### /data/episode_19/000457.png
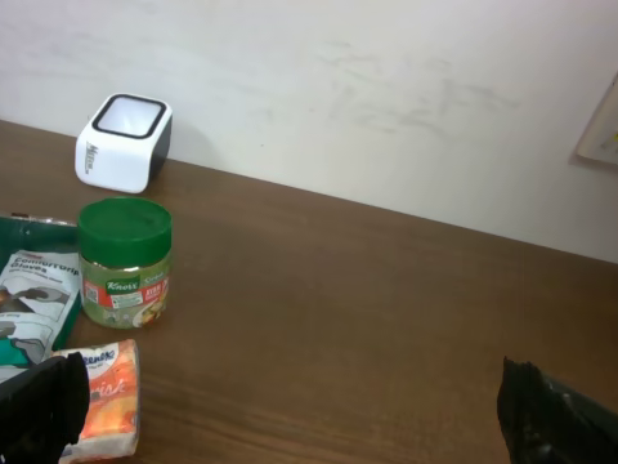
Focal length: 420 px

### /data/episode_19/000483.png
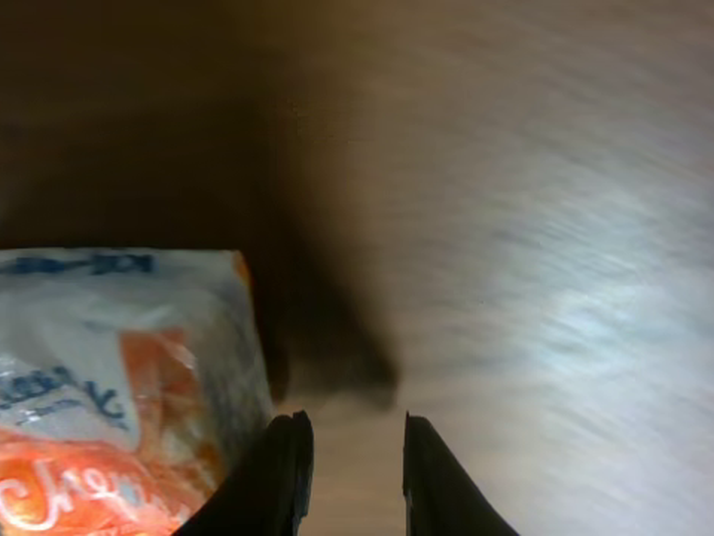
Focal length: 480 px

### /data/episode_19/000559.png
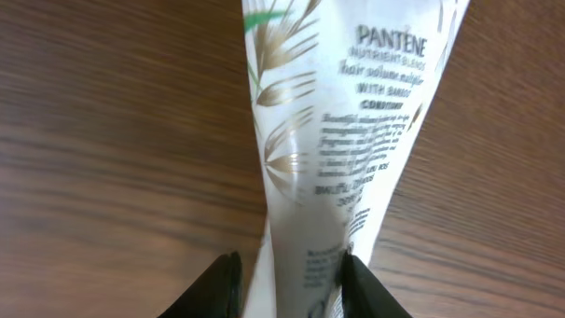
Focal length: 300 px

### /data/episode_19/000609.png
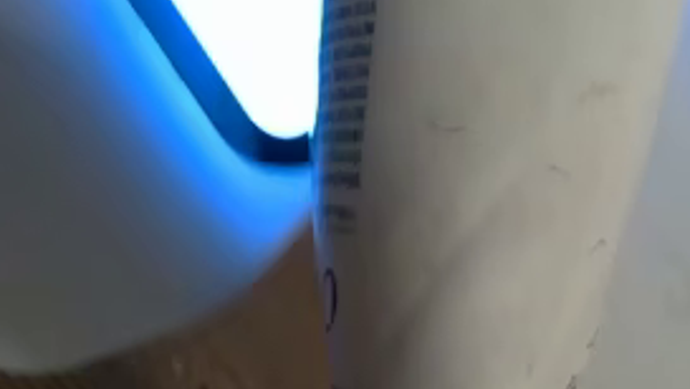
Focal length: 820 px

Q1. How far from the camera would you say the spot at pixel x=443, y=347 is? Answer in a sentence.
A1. The estimated depth of the spot at pixel x=443, y=347 from the camera is 3.2 inches.

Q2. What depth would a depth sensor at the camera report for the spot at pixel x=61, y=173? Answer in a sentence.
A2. The spot at pixel x=61, y=173 lies at roughly 4.9 inches from the camera.

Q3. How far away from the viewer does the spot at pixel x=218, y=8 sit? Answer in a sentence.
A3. The camera's distance to the spot at pixel x=218, y=8 comes out to 5.3 inches.

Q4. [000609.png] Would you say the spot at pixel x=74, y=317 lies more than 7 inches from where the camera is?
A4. no

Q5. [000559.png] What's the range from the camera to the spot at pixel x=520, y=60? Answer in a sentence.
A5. From where the picture was taken, the spot at pixel x=520, y=60 is about 4.9 inches away.

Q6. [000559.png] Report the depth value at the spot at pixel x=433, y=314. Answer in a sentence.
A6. Along the camera's viewing axis, the spot at pixel x=433, y=314 is 6.7 inches out.

